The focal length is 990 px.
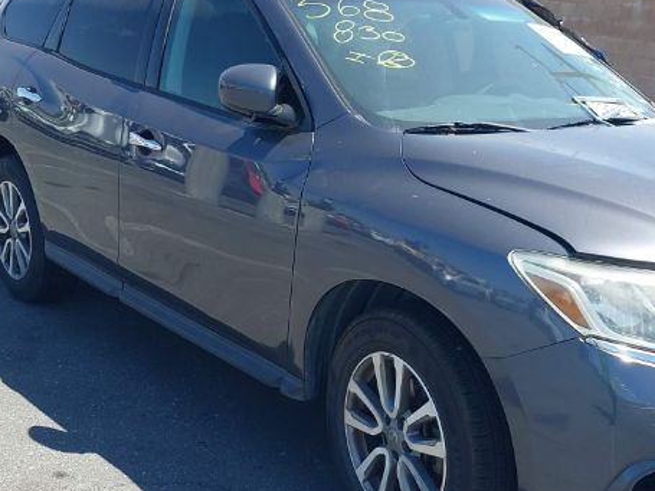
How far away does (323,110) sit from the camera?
11.5 feet

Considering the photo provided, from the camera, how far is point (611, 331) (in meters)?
2.56

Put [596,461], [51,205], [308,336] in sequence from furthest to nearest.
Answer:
[51,205], [308,336], [596,461]

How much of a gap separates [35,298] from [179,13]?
2.04m

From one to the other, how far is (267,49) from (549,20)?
5.38 ft

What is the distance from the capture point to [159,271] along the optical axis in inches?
168

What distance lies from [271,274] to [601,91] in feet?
5.39

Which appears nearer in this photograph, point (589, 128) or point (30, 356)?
point (589, 128)

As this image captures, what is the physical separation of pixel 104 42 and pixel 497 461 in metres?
2.95

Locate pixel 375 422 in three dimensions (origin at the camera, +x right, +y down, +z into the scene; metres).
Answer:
(0.16, 0.59, 3.28)

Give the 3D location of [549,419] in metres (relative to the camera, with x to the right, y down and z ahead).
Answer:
(0.59, 0.47, 2.63)

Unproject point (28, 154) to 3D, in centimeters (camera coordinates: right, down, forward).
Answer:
(-156, -47, 523)

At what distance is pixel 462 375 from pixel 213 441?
1573mm

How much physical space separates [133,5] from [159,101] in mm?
697

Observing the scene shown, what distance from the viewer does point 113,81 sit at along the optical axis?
4573mm

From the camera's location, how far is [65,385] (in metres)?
4.59

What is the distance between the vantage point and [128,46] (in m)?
4.56

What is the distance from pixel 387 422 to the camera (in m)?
3.21

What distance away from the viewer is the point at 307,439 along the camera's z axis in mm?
4151

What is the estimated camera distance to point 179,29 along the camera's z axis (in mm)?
4322

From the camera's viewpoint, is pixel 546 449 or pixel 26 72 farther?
pixel 26 72

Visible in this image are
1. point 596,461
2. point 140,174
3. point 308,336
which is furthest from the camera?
point 140,174

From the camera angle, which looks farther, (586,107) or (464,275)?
(586,107)
